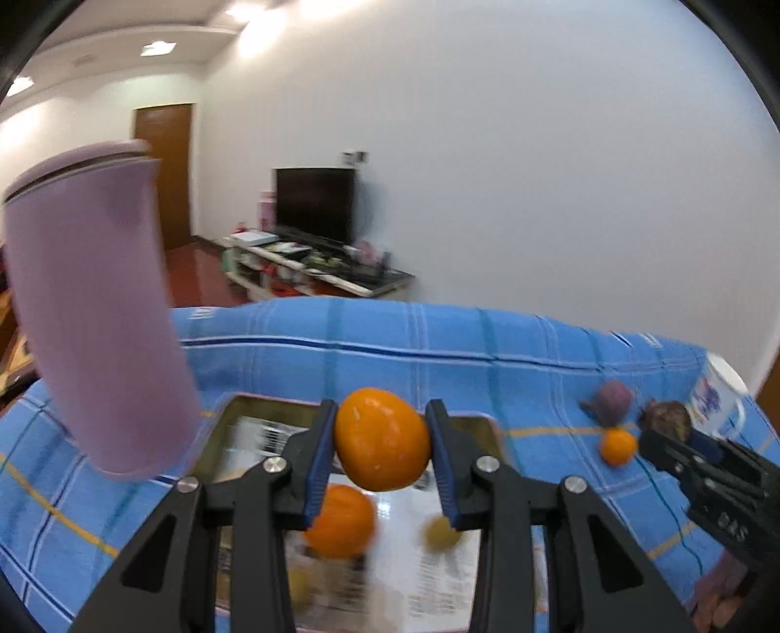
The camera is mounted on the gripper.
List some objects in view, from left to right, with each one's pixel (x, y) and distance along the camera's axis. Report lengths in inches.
1. brown wooden door: [167, 128], 94.5 in
2. white tv stand: [265, 274], 75.2 in
3. pink bottle: [266, 223], 81.8 in
4. black television: [318, 202], 65.1 in
5. yellow-green fruit: [439, 536], 5.8 in

